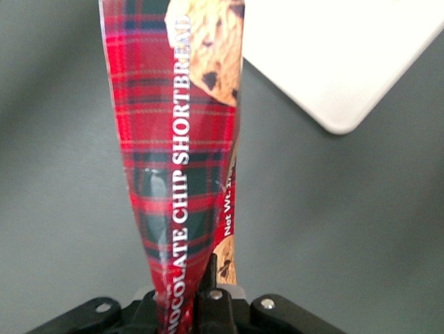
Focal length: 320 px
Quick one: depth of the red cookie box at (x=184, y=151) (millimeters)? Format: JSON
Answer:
{"answer_mm": 84}
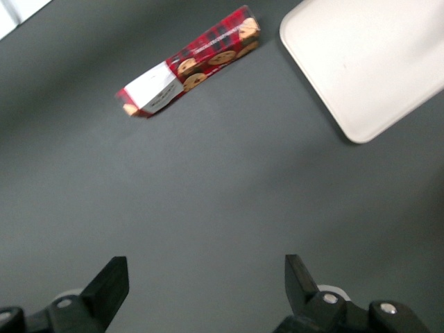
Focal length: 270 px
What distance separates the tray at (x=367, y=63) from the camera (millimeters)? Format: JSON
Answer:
{"answer_mm": 471}
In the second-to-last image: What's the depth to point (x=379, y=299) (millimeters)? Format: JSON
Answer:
{"answer_mm": 531}
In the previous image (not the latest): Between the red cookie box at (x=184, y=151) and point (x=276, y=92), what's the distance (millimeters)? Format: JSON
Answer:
{"answer_mm": 418}
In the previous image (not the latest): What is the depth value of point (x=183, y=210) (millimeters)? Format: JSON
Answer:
{"answer_mm": 87}
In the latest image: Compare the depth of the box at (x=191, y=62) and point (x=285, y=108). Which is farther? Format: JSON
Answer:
{"answer": "point (x=285, y=108)"}
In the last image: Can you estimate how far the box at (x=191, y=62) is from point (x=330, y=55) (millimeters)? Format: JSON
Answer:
{"answer_mm": 251}
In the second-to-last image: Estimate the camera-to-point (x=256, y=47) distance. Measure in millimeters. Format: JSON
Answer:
{"answer_mm": 464}
